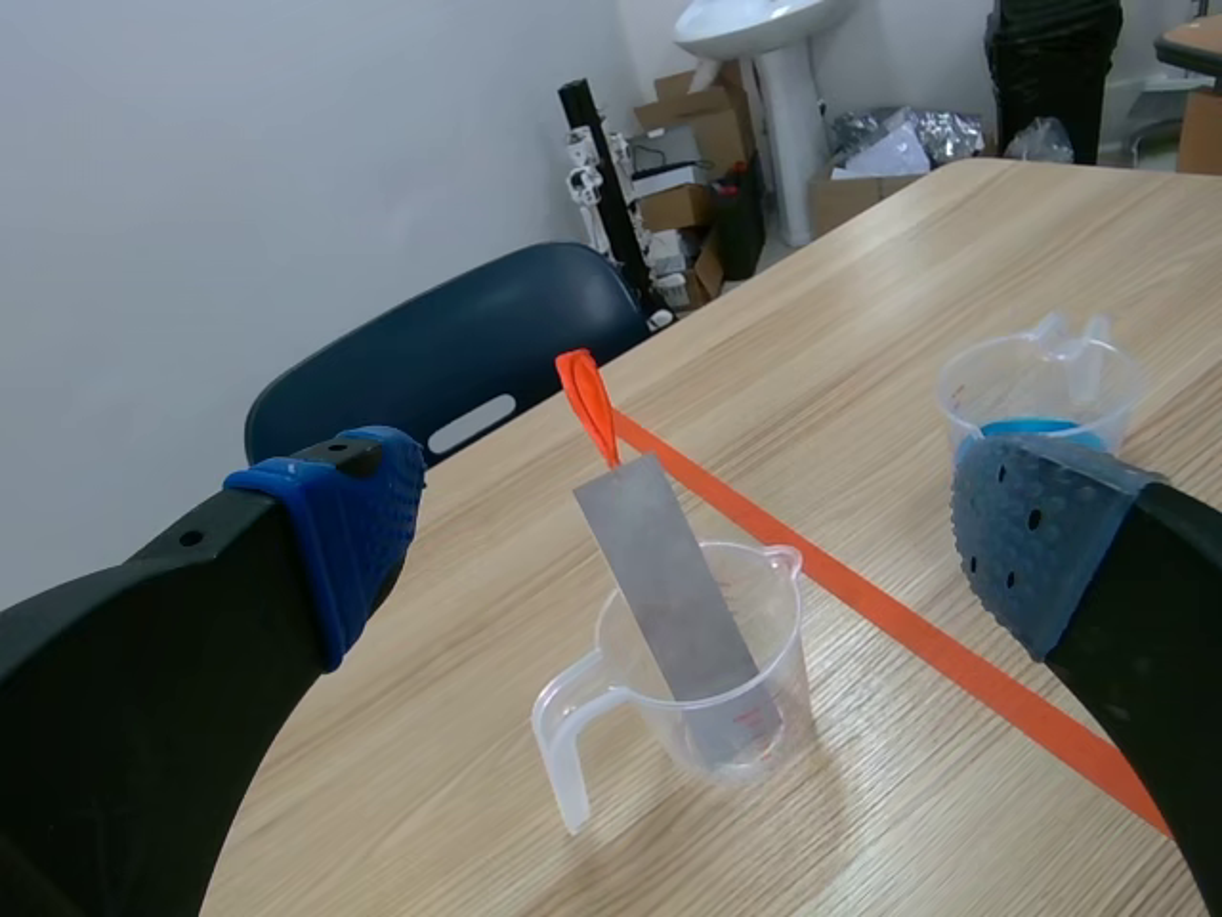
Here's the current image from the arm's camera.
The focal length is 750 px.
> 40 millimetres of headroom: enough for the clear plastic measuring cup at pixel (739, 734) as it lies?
nope
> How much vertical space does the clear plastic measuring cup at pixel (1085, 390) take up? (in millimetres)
83 millimetres
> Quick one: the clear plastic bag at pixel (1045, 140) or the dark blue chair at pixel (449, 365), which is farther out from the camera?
the clear plastic bag
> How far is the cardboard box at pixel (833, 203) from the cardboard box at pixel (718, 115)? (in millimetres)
497 millimetres
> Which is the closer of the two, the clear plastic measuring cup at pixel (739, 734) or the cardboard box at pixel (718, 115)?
the clear plastic measuring cup
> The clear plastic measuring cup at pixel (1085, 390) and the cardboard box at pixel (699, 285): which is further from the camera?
the cardboard box
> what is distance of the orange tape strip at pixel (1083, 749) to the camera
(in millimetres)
320 millimetres
